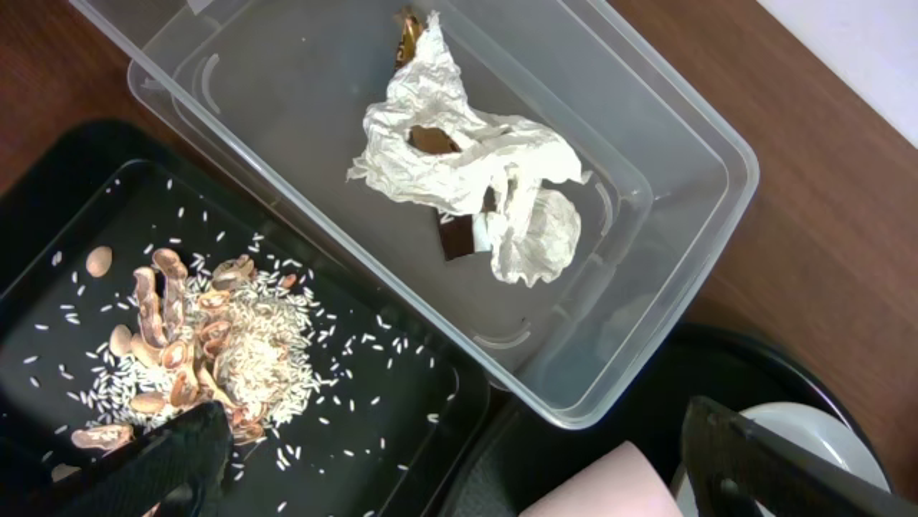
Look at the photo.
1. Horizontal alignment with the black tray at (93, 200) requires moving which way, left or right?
Left.
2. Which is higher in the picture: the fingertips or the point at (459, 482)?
The fingertips.
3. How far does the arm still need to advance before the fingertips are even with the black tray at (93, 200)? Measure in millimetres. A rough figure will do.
189 mm.
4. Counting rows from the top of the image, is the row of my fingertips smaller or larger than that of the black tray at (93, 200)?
Larger.
